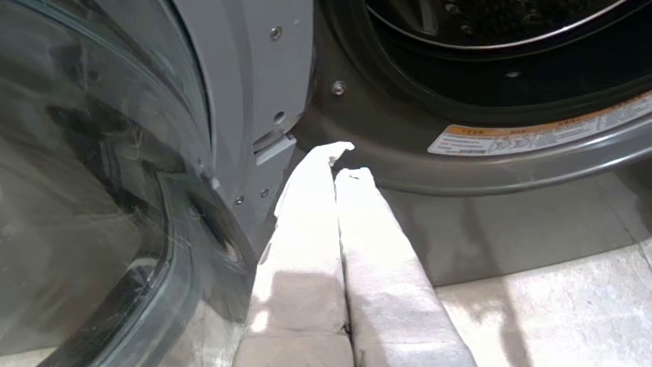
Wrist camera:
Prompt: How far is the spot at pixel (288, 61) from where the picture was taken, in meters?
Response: 0.287 meters

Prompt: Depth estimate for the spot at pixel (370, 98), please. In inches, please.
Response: 18.0 inches

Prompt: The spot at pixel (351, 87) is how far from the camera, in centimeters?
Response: 44.1 centimeters

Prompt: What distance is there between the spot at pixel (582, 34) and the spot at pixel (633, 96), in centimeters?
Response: 8.1 centimeters

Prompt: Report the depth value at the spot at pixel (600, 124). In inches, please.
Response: 21.5 inches

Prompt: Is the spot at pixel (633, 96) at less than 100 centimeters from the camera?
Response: yes

